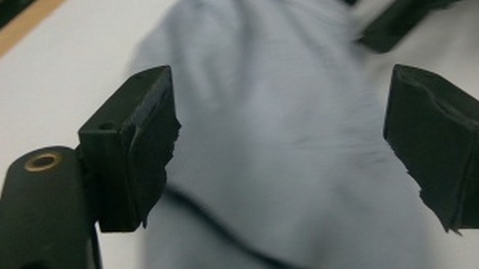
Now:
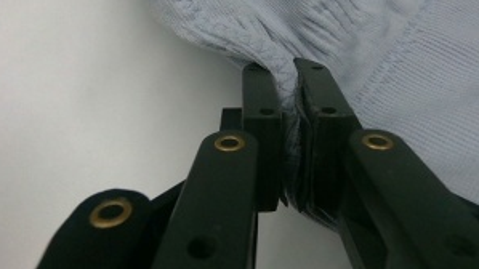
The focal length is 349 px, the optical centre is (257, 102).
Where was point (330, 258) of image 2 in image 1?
out of view
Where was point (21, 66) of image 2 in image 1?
hidden
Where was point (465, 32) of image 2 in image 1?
hidden
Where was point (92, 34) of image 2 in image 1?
hidden
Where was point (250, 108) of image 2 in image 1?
on the gripper
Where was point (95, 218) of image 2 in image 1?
on the gripper
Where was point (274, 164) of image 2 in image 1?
on the gripper
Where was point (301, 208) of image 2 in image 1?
on the gripper
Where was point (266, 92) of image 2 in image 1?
on the gripper
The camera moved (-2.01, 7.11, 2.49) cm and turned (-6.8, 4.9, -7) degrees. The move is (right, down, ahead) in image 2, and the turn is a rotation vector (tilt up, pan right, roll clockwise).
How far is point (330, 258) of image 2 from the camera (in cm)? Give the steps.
In image 1: out of view, so can't triangulate
Estimated depth ≈ 11.2 cm
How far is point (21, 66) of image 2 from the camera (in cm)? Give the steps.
In image 1: hidden, so can't triangulate
Estimated depth ≈ 17.2 cm
